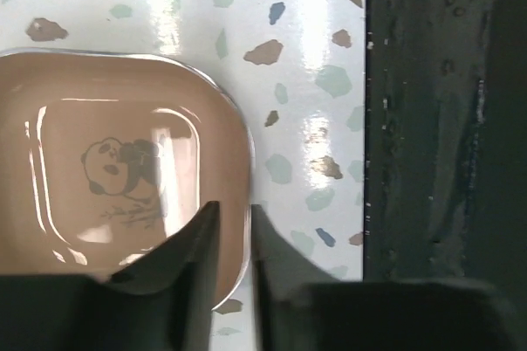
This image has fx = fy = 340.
Going 9 centimeters along the direction the fingers point: short of the brown plate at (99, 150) still? Answer yes or no.

No

Tell me the sideways distance I'd have to cover to line up with the brown plate. Reply in plain English.

From here, 7.5 centimeters to the left.

